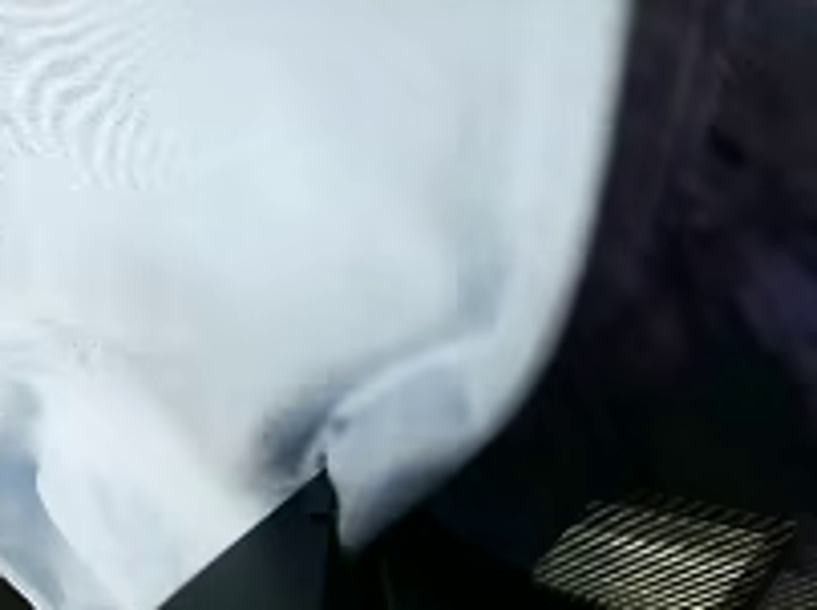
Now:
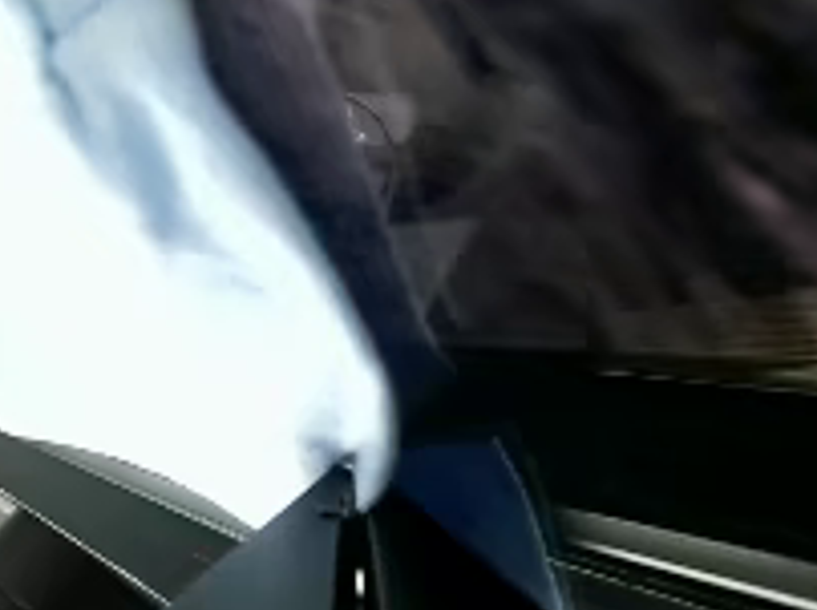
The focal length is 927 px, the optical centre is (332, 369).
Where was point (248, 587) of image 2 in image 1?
on the gripper
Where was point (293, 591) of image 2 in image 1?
on the gripper
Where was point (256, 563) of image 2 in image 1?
on the gripper
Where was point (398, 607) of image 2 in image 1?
on the gripper
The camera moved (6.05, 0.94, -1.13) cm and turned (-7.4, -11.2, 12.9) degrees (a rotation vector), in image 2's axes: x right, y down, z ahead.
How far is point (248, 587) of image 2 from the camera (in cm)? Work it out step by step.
Same point in image 1: it moves with the camera, so can't triangulate
Estimated depth ≈ 11.5 cm
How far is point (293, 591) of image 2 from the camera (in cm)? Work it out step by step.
Same point in image 1: it moves with the camera, so can't triangulate
Estimated depth ≈ 11.4 cm
